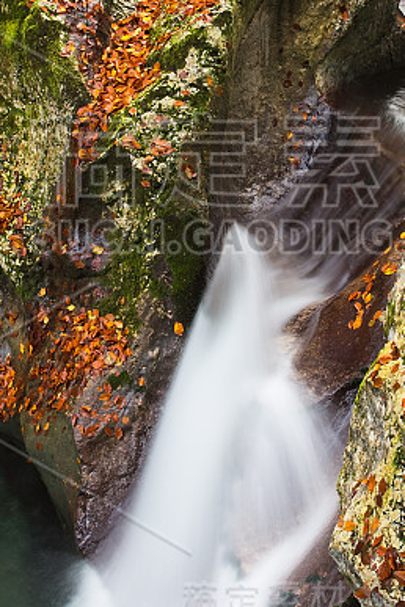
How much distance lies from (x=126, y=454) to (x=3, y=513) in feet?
4.85

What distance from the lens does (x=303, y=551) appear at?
5.40 meters

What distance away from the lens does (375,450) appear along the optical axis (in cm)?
400

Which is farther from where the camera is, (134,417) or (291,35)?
(291,35)

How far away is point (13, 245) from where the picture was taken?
6.47 metres

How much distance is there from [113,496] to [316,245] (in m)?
2.76

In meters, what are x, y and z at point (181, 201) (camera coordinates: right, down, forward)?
(-0.17, -0.85, 6.02)

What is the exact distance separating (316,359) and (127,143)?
2324mm

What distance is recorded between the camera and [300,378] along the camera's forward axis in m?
5.93

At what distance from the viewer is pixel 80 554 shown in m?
6.19

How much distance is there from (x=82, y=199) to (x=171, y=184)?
0.76 metres

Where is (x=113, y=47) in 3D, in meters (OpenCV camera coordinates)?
(-0.82, -2.34, 6.49)

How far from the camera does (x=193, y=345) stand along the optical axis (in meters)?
6.16

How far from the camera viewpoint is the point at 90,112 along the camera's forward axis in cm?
610

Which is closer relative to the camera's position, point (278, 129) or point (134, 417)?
point (134, 417)

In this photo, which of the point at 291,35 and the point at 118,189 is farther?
the point at 291,35

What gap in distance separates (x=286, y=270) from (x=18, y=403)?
2.58 metres

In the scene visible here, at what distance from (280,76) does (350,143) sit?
103cm

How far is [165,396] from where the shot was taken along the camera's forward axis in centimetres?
608

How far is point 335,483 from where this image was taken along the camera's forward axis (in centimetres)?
555

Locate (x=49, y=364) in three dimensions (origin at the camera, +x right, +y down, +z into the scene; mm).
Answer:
(-1233, 470, 6228)
